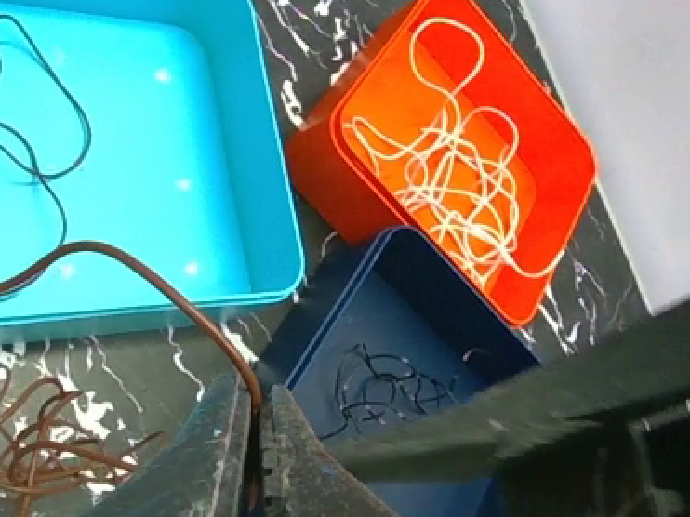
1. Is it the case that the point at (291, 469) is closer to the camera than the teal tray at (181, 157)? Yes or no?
yes
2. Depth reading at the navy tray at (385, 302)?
524 mm
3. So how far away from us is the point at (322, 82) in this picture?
550 mm
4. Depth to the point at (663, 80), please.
704 mm
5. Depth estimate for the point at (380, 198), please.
480 mm
